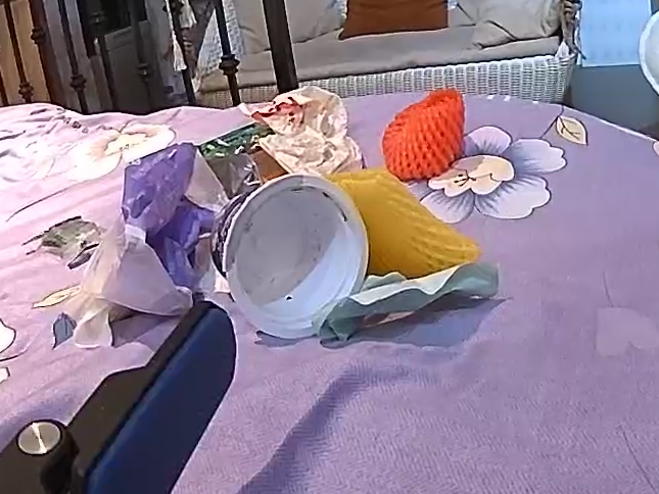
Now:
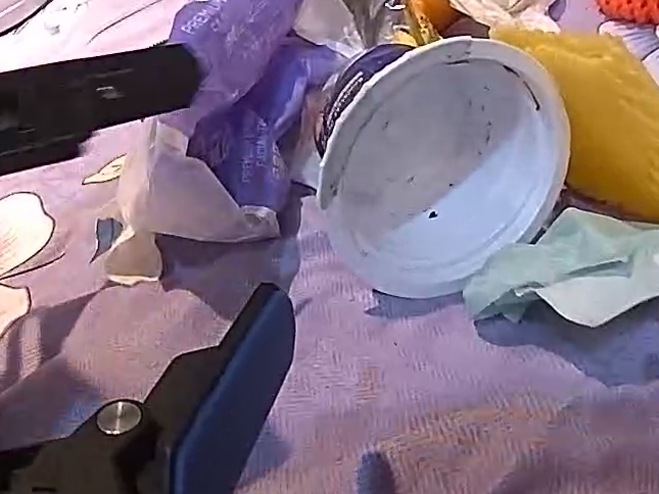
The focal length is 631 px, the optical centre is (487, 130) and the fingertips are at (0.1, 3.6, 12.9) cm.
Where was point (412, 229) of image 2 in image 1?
[277, 304]
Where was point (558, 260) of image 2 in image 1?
[365, 298]
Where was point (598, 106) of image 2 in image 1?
[379, 211]
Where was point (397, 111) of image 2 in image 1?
[262, 228]
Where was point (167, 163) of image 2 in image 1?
[130, 254]
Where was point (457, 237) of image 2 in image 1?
[305, 307]
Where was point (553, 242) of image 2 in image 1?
[361, 292]
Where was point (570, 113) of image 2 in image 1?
[364, 220]
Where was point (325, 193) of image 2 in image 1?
[224, 264]
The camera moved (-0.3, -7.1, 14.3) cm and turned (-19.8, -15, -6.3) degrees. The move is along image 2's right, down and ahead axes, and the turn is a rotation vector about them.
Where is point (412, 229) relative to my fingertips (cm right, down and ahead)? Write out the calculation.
Match in image 1: (277, 304)
Lens distortion: large, but it mostly cancels out here
With the camera's turn undone = (277, 304) rotated by (19.8, 15, 6.3) degrees = (449, 64)
Shift in y = 64 − 229 = -165 px
Pixels from centre = 64 − 130 = -66 px
Depth = (focal length × move down − pixels from centre × move ahead) ÷ shift = (631 × (-7.1) − (-66) × 14.3) ÷ (-165) = (-4480.1 − (-943.8)) ÷ (-165) = -3536.3 ÷ (-165) = 21.4 cm
Right of the camera = (x − centre x) × depth ÷ focal length = (412 − 487) × 21.4 ÷ 631 = -2.5 cm
Down from the camera = (y − centre y) × depth ÷ focal length = (229 − 130) × 21.4 ÷ 631 = 3.4 cm
From the fingertips = (right, down, depth) − fingertips = (-2.5, 3.4, 21.4) − (0.1, 3.6, 12.9) = (-2.6, -0.2, 8.5) cm
Between the fingers? no
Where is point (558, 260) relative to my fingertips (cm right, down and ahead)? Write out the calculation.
Match in image 1: (365, 298)
Lens distortion: small
With the camera's turn undone = (365, 298) rotated by (19.8, 15, 6.3) degrees = (529, 70)
Shift in y = 70 − 260 = -190 px
Pixels from centre = 70 − 130 = -60 px
Depth = (focal length × move down − pixels from centre × move ahead) ÷ shift = (631 × (-7.1) − (-60) × 14.3) ÷ (-190) = (-4480.1 − (-858)) ÷ (-190) = -3622.1 ÷ (-190) = 19.1 cm
Right of the camera = (x − centre x) × depth ÷ focal length = (558 − 487) × 19.1 ÷ 631 = 2.1 cm
Down from the camera = (y − centre y) × depth ÷ focal length = (260 − 130) × 19.1 ÷ 631 = 3.9 cm
From the fingertips = (right, down, depth) − fingertips = (2.1, 3.9, 19.1) − (0.1, 3.6, 12.9) = (2.0, 0.3, 6.2) cm
Between the fingers? no
